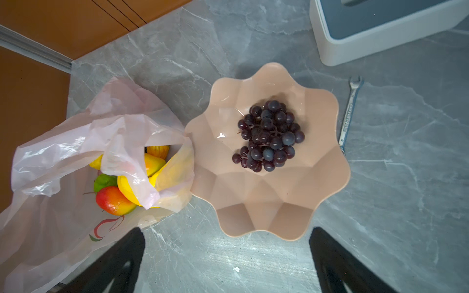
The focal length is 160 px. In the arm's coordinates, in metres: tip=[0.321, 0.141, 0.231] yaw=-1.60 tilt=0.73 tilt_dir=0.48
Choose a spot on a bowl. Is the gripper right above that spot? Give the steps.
Bowl: pixel (271, 202)
Going straight down, the gripper lands at: (274, 191)
Gap right in the picture ≈ -0.006 m
Gap up in the picture ≈ -0.015 m
Picture right, in the arm's axes = (cos(yaw), sin(yaw)) = (cos(-1.60), sin(-1.60)) = (-0.029, -1.000)
Picture up, in the arm's axes = (-sin(yaw), cos(yaw)) = (1.000, -0.029)
Move = gap right × picture right + gap up × picture up = -0.006 × (-0.029, -1.000) + (-0.015) × (1.000, -0.029) = (-0.015, 0.006) m
Goal = tip + move = (0.321, 0.141) + (-0.015, 0.006) = (0.306, 0.147) m
Distance to move = √((-0.015)² + 0.006²) = 0.016 m
Lined up (within 0.02 m)? 0.016 < 0.02, so yes
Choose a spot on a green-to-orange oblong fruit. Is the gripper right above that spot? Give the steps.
Green-to-orange oblong fruit: pixel (111, 200)
Going straight down, the gripper lands at: (274, 191)
Gap right in the picture ≈ -0.334 m
Gap up in the picture ≈ -0.027 m
Picture right, in the arm's axes = (cos(yaw), sin(yaw)) = (cos(-1.60), sin(-1.60)) = (-0.029, -1.000)
Picture up, in the arm's axes = (-sin(yaw), cos(yaw)) = (1.000, -0.029)
Move = gap right × picture right + gap up × picture up = -0.334 × (-0.029, -1.000) + (-0.027) × (1.000, -0.029) = (-0.017, 0.335) m
Goal = tip + move = (0.321, 0.141) + (-0.017, 0.335) = (0.304, 0.476) m
Distance to move = √((-0.017)² + 0.335²) = 0.335 m
Lined up (within 0.02 m)? 0.335 ≥ 0.02, so no
